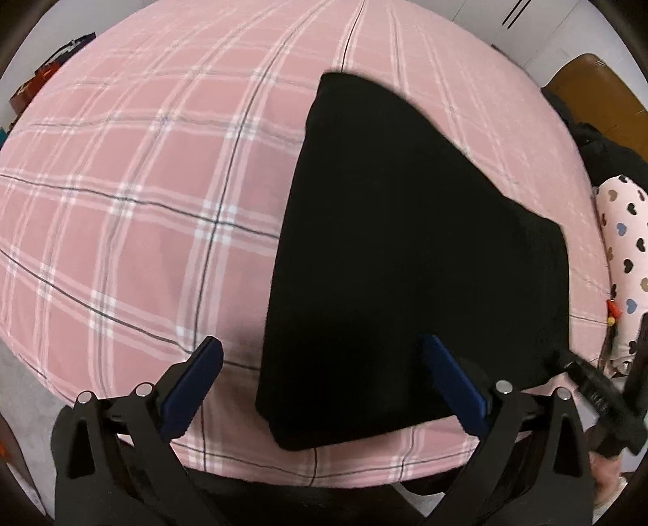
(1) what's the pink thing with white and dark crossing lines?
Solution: It's a plaid cloth covering the surface under the black fabric.
(2) Check the photo: how much farther is the point at (418, 71) than the spot seen at (142, 202)? Use millimetres. Format: JSON
Solution: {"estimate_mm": 146}
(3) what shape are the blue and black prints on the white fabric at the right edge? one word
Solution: Hearts
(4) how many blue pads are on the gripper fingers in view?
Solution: Two blue pads
